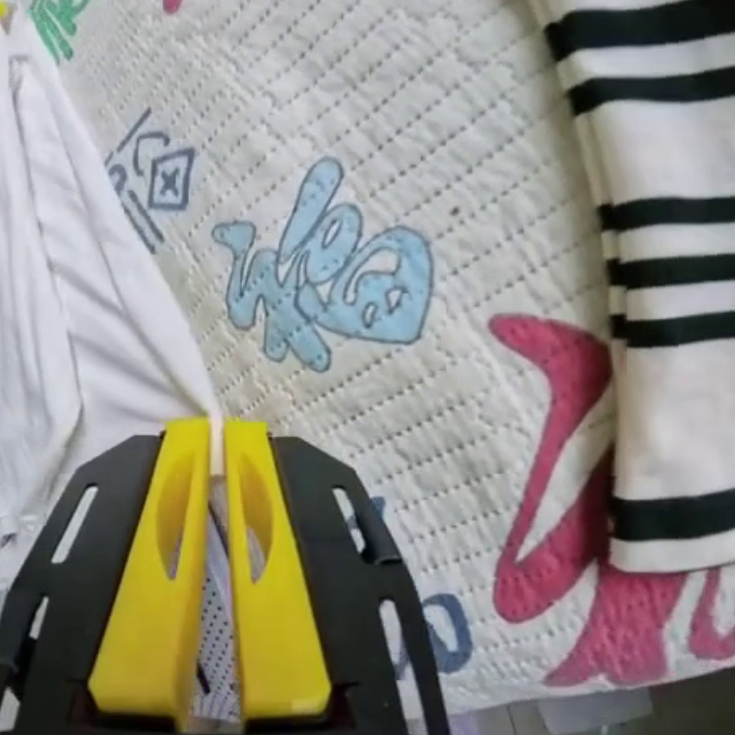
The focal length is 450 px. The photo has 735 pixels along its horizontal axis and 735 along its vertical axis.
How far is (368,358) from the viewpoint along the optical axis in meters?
0.174

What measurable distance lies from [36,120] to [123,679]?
1.062 ft

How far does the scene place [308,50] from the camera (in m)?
0.168

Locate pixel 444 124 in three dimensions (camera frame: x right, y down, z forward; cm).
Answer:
(3.2, -8.7, 15.8)

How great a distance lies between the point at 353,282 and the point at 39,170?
0.722 ft

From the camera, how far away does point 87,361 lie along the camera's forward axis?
22.5 cm

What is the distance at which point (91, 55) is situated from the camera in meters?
0.210

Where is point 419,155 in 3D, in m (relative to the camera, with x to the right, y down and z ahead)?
(0.023, -0.077, 0.163)

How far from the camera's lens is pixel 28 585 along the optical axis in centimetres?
5.5

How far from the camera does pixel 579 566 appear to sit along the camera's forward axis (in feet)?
0.501

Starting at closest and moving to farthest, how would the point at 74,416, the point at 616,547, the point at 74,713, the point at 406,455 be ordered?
1. the point at 74,713
2. the point at 616,547
3. the point at 406,455
4. the point at 74,416

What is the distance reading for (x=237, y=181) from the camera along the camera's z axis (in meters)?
0.184

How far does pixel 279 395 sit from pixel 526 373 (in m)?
0.098

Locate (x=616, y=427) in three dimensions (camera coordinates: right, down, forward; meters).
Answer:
(0.086, 0.017, 0.147)

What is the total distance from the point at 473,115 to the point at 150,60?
16.5 centimetres

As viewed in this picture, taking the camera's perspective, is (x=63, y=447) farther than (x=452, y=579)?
Yes

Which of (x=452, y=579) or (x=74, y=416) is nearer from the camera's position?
(x=452, y=579)

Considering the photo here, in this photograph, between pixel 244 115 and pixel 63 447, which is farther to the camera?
pixel 63 447

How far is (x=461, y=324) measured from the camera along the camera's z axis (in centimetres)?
16.4

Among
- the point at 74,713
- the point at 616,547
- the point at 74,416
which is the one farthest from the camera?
the point at 74,416

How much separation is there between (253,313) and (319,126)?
8.2 centimetres

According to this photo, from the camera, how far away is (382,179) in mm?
169

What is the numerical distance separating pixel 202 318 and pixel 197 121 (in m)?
0.094
